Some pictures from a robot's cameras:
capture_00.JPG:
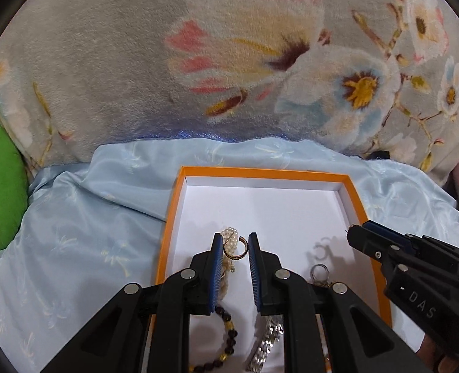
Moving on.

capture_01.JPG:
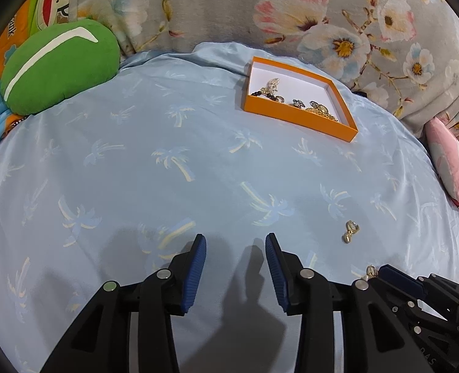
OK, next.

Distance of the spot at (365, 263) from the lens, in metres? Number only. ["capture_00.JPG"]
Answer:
0.155
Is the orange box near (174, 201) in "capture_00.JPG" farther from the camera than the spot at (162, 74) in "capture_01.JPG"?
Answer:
no
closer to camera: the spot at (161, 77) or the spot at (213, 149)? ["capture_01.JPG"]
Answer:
spot at (213, 149)
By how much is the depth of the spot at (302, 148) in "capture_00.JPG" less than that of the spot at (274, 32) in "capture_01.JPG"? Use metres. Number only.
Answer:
0.118
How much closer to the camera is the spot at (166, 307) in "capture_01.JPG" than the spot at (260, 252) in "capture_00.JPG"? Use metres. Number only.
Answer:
0.035
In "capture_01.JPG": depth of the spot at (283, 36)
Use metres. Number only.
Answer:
0.357
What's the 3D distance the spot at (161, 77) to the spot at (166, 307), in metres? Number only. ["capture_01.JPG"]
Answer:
0.396
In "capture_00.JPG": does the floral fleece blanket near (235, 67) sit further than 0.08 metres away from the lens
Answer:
yes
